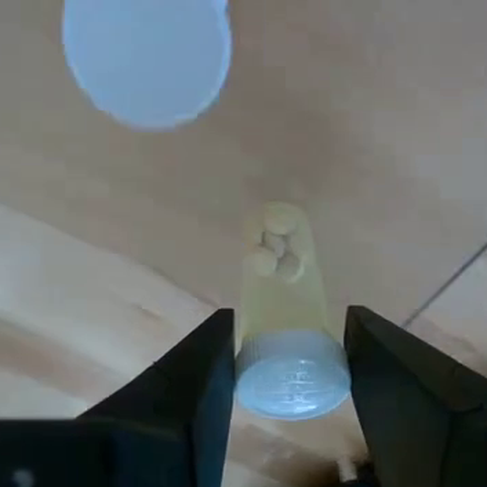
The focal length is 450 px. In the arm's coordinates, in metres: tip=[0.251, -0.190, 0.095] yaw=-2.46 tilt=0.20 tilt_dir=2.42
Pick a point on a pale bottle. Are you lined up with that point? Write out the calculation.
Pale bottle: at (284, 331)
Going straight down, the gripper lands at: (289, 326)
Error right in the picture ≈ -0.002 m
Error up in the picture ≈ 0.007 m
Picture right, in the arm's axes = (cos(yaw), sin(yaw)) = (cos(-2.46), sin(-2.46)) = (-0.777, -0.630)
Picture up, in the arm's axes = (-sin(yaw), cos(yaw)) = (0.630, -0.777)
Move = error right * picture right + error up * picture up = -0.002 * (-0.777, -0.630) + 0.007 * (0.630, -0.777) = (0.006, -0.004) m
Target = tip + move = (0.251, -0.190) + (0.006, -0.004) = (0.257, -0.194) m
Length of the move = sqrt(0.006^2 + (-0.004)^2) = 0.007 m
Lined up (within 0.02 m)? 0.007 < 0.02, so yes
